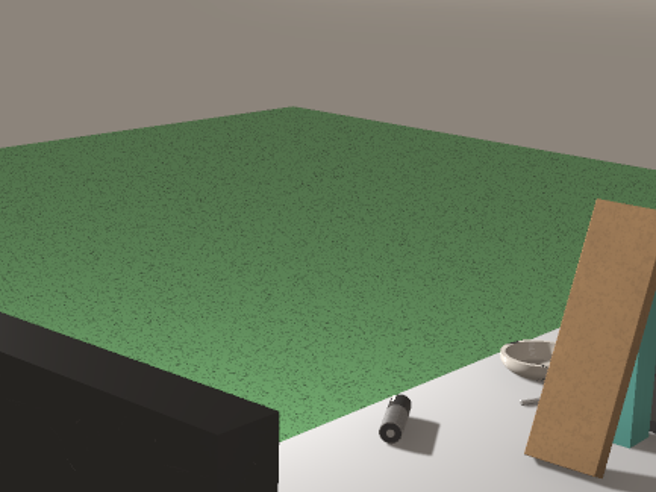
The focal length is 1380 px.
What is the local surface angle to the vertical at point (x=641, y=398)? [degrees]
0
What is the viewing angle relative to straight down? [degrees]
75
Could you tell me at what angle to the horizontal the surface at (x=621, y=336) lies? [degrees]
66
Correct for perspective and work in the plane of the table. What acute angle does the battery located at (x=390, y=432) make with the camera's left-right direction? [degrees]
80
